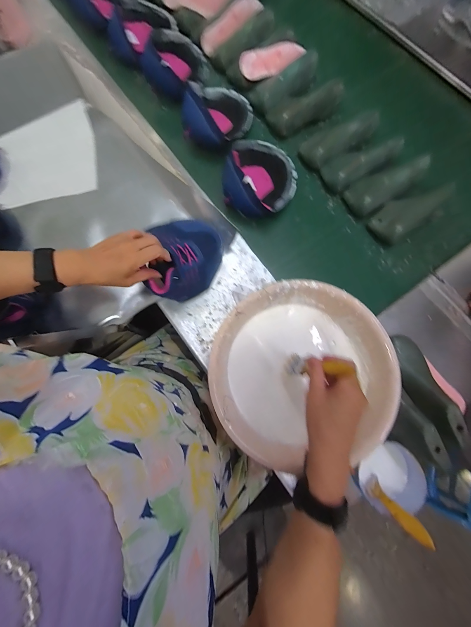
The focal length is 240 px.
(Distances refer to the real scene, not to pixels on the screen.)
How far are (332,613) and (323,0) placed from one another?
4.950 feet

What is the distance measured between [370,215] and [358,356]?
1.270 ft

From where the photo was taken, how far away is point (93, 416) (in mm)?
225

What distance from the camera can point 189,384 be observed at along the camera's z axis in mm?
452

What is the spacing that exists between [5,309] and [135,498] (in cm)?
48.5

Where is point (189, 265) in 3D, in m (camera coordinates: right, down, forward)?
(-0.097, -0.101, 0.491)

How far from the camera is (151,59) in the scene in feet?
2.23

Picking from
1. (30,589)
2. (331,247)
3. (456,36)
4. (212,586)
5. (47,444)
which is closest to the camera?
(30,589)

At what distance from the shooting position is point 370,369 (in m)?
0.43

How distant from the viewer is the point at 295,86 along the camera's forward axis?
664 mm

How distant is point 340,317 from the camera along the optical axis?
46.2 centimetres

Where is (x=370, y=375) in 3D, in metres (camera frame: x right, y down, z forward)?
(0.249, 0.115, 0.432)

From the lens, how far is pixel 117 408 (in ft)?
0.81

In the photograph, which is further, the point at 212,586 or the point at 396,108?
the point at 396,108

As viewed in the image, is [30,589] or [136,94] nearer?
[30,589]

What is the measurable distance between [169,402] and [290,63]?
93.0cm

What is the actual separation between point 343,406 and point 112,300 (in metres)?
0.48

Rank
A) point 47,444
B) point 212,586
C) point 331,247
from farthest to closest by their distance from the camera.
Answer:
point 331,247 → point 212,586 → point 47,444

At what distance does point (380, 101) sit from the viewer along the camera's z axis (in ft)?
2.23

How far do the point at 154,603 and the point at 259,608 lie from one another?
0.799ft

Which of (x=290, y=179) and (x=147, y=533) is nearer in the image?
(x=147, y=533)

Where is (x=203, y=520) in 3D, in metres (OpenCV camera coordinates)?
(-0.032, 0.209, 0.237)

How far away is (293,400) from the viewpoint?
1.425 ft
